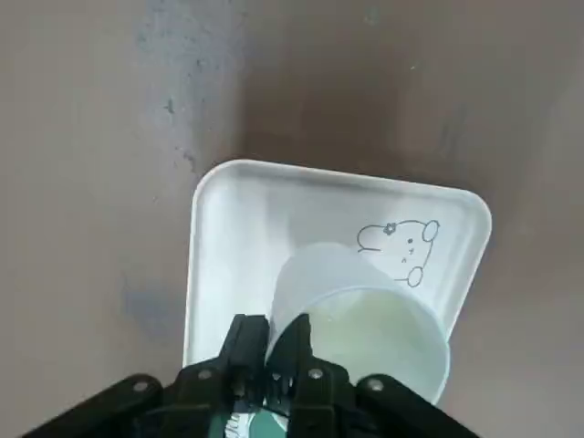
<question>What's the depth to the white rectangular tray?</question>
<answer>~10.0 inches</answer>
